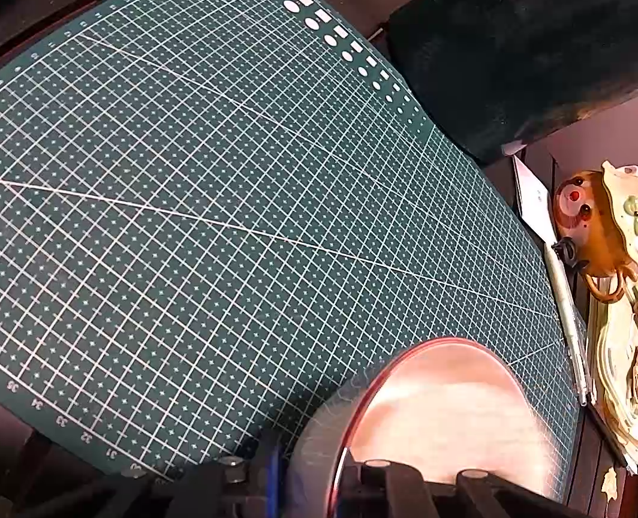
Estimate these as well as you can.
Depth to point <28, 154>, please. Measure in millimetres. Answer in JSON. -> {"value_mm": 139}
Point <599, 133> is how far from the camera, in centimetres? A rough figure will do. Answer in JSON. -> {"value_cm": 149}
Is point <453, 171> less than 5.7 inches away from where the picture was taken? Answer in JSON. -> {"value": false}
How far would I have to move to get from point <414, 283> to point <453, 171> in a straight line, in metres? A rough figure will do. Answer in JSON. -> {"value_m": 0.11}
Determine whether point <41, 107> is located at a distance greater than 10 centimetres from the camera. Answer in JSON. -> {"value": true}
